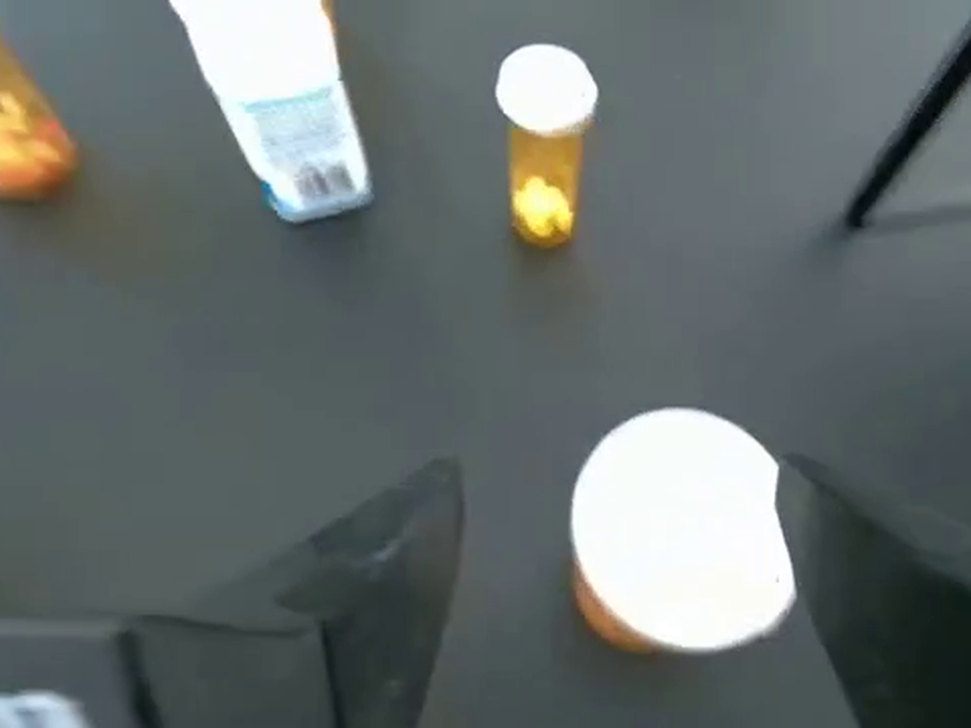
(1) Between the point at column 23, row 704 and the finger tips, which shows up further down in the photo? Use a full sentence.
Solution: In the photo, the point at column 23, row 704 appears further down.
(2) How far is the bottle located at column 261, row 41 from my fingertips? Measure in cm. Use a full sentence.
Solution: The bottle located at column 261, row 41 is located 16.4cm from the end effector's fingertips.
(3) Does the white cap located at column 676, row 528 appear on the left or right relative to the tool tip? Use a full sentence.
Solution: To grasp the white cap located at column 676, row 528, the jaws have to slide right.
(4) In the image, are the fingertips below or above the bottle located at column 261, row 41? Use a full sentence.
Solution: In the image, the fingertips are below the bottle located at column 261, row 41.
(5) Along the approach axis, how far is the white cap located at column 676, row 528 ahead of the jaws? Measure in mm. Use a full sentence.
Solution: The forward distance from the fingertips along the gripper's pointing direction to the white cap located at column 676, row 528 is 11mm.
